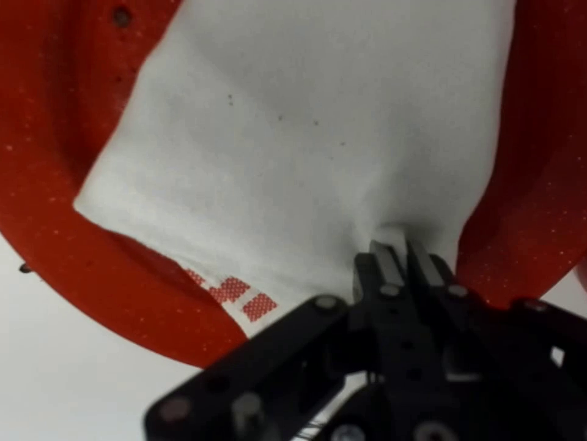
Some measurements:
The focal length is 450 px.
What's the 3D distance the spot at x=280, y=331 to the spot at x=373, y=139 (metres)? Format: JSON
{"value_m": 0.088}
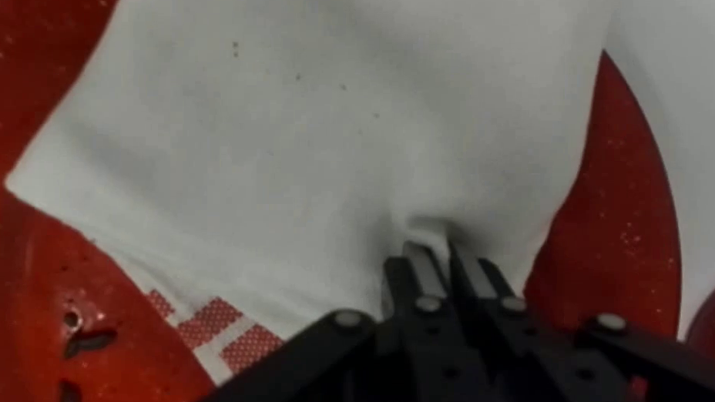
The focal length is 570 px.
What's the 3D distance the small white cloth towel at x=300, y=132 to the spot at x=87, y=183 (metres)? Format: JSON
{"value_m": 0.064}
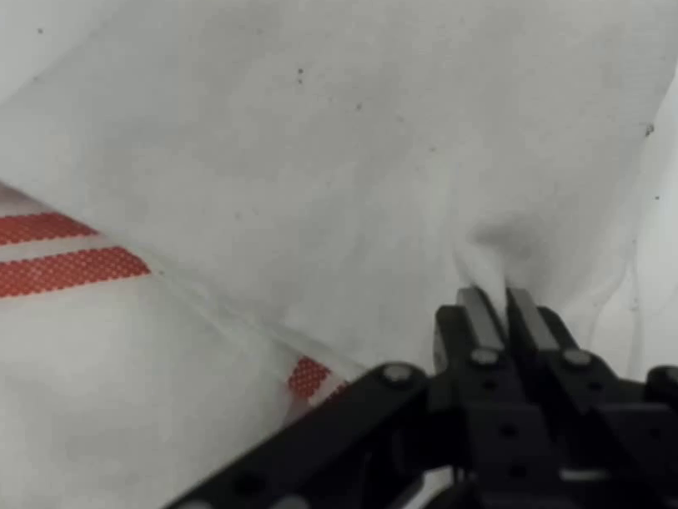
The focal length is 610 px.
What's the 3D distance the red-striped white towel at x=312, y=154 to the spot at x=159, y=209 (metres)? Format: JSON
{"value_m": 0.046}
